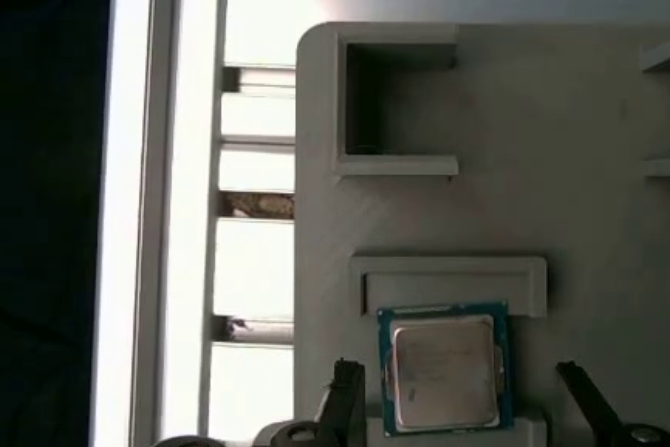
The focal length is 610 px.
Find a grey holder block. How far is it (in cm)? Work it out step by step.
Pixel: (382, 282)
Edge pixels: (351, 285), (546, 287)
Span in the image = sqrt((546 - 351)^2 + (287 - 285)^2) = 195 px
Actual span ≈ 5.7 cm
Depth = focal length * actual span / span in the image = 610 * 5.7 / 195 = 17.8 cm
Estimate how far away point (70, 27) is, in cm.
101.8
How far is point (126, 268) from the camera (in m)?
0.19
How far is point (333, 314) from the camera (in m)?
0.19
